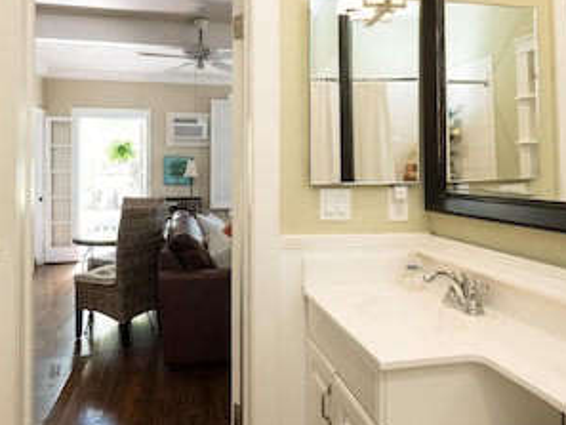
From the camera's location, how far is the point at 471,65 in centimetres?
153

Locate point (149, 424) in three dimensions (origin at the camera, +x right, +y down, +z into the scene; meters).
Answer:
(-0.69, 1.08, 2.52)

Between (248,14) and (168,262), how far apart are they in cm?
191

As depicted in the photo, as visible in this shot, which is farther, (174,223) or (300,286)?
(174,223)

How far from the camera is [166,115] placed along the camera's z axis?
6.45 meters

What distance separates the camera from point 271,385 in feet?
5.74

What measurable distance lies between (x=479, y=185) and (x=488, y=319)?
1.44ft

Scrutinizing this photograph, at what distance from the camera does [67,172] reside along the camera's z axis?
6383 mm

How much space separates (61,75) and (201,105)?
75.1 inches

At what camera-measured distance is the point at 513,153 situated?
1.43m

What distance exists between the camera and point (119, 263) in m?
3.32

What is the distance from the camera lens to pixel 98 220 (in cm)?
649

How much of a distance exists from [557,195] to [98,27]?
169 inches

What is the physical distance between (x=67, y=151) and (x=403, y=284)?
583cm

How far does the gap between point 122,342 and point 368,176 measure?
263cm

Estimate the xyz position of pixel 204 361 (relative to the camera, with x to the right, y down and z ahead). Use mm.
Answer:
(-515, 960, 3157)

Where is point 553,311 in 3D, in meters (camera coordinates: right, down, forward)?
(0.72, 0.25, 1.24)

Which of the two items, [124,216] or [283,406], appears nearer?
[283,406]

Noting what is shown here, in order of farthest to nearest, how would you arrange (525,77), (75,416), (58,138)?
1. (58,138)
2. (75,416)
3. (525,77)

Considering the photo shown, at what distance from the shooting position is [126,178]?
6511 millimetres

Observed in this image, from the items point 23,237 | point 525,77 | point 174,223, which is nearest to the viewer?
point 525,77

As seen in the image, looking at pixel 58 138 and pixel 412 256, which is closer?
pixel 412 256

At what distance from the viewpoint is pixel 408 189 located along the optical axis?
182 centimetres
